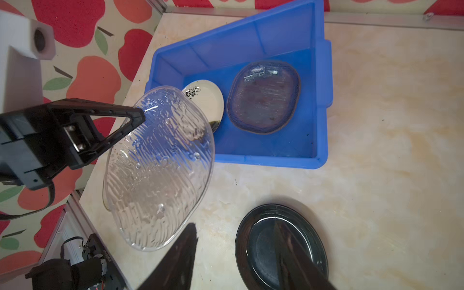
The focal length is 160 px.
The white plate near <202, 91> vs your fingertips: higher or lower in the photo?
The white plate near <202, 91> is higher in the photo.
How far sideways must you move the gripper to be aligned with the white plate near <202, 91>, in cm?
Roughly 7.7 centimetres to the left for the white plate near <202, 91>.
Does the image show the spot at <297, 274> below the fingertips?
Yes.
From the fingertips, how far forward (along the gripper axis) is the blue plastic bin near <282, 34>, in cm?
Approximately 29.2 centimetres.
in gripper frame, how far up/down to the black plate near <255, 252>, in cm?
The TCP, moving up or down in gripper coordinates to center on the black plate near <255, 252>, needs to go 22.0 centimetres down.
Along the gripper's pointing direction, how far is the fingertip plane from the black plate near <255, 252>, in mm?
Approx. 116 millimetres.
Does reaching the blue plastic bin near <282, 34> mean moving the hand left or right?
Right, that's it.
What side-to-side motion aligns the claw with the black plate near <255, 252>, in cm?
4.1 centimetres to the right, roughly.
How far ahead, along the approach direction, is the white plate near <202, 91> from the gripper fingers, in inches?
14.1 inches from the fingertips.
